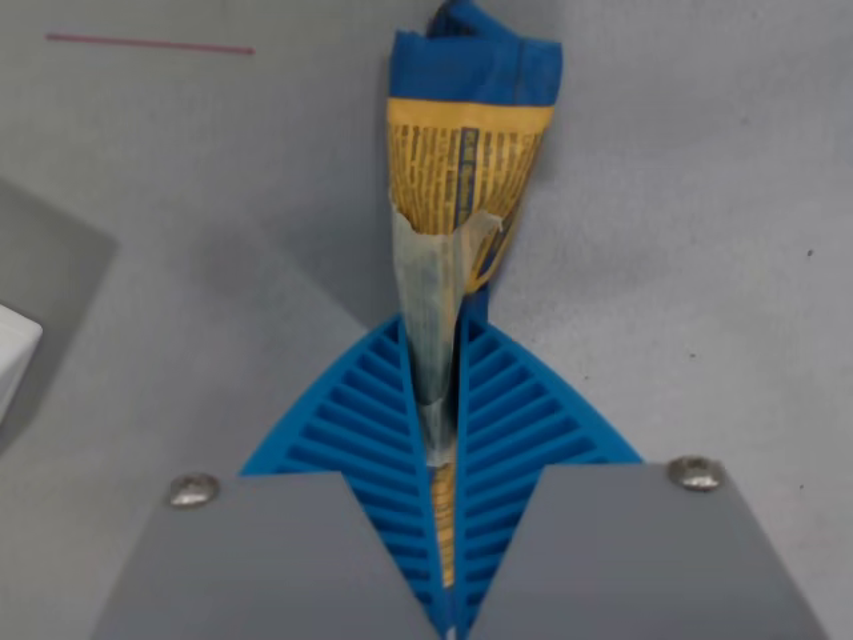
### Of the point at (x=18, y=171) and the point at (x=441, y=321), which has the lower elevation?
The point at (x=18, y=171).

